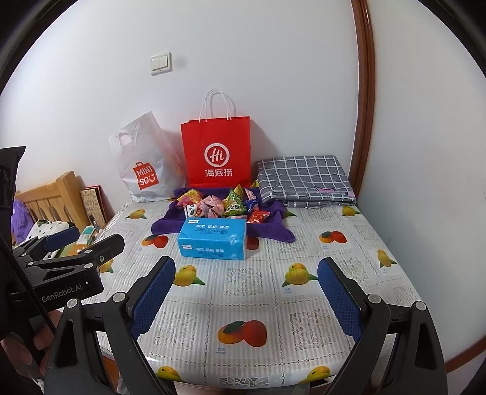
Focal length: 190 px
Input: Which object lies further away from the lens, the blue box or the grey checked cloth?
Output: the grey checked cloth
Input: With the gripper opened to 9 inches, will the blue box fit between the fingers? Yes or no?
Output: yes
